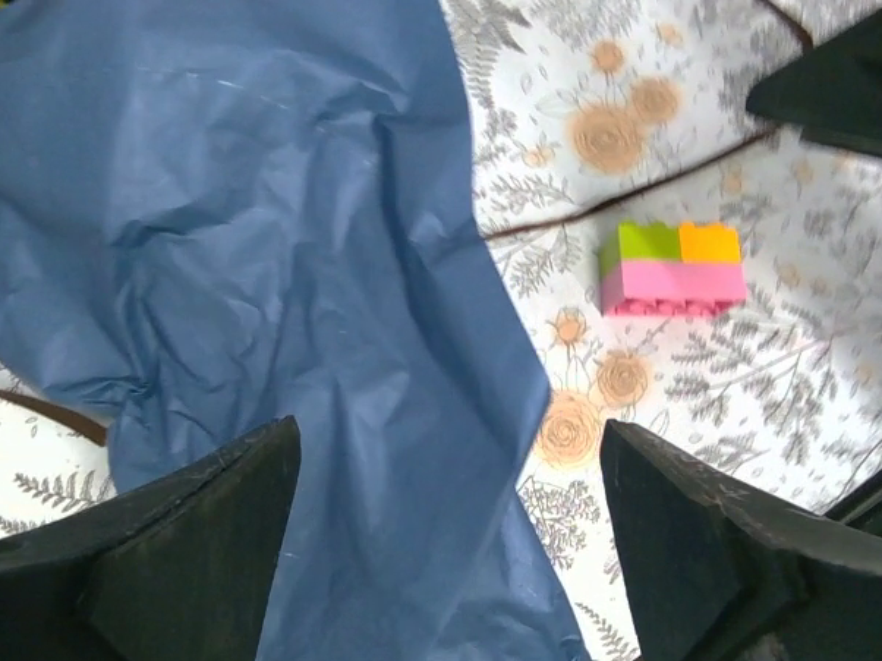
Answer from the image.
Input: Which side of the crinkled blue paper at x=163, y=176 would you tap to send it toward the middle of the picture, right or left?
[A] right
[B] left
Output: [B] left
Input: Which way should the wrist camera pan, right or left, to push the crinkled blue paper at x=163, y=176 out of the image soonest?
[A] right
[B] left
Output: [A] right
